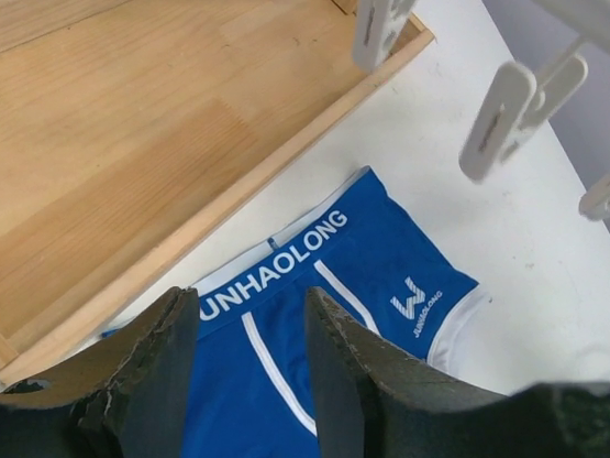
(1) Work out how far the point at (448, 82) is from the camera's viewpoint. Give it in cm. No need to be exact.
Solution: About 67 centimetres from the camera.
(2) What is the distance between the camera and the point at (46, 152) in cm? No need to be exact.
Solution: It's 35 centimetres away.
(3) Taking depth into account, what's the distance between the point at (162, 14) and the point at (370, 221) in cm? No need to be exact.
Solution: ~29 centimetres
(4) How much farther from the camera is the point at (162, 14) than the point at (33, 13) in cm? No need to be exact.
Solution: Around 10 centimetres deeper.
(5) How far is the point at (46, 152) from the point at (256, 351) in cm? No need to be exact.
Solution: Looks like 22 centimetres.
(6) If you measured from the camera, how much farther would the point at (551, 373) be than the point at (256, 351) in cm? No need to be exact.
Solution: About 17 centimetres further away.
